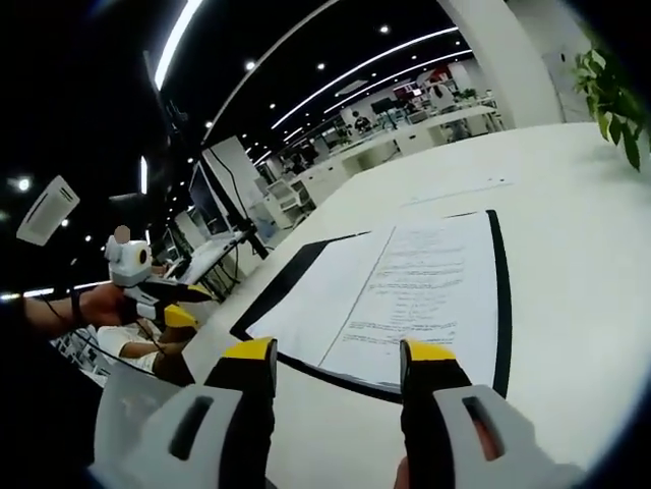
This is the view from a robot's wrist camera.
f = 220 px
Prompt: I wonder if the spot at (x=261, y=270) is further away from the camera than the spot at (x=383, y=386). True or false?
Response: True

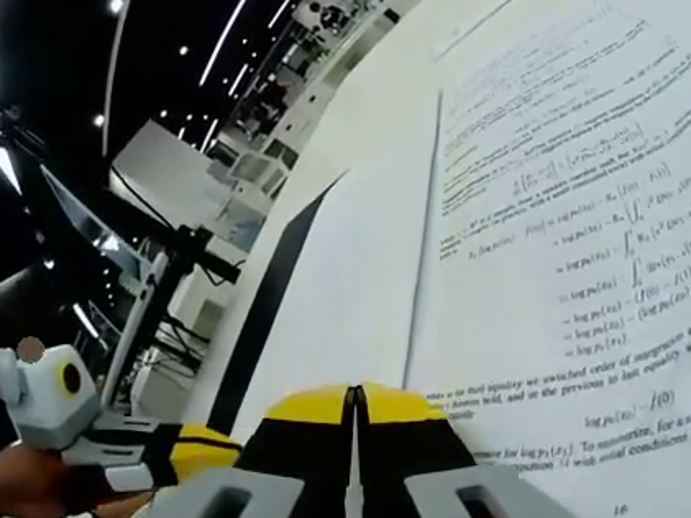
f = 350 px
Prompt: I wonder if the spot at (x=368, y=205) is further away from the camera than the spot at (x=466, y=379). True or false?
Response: True

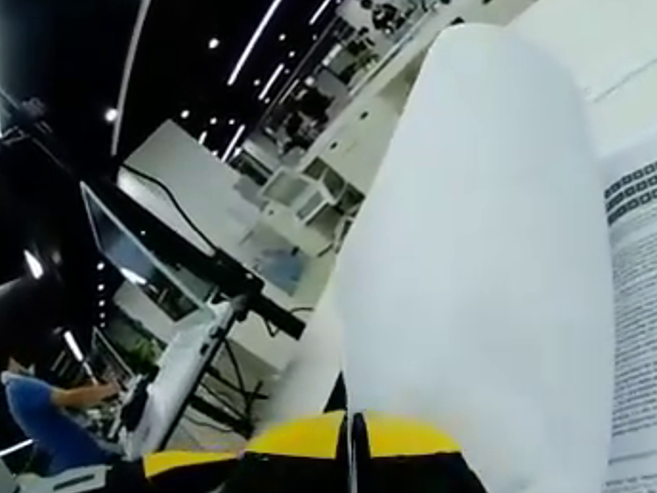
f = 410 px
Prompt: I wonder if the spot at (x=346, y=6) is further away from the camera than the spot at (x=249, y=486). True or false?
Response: True

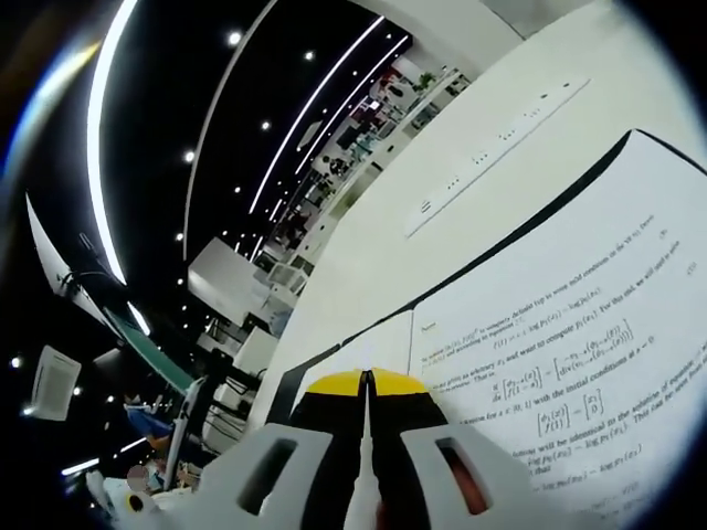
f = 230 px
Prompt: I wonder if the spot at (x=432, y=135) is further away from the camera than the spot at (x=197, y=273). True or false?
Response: False

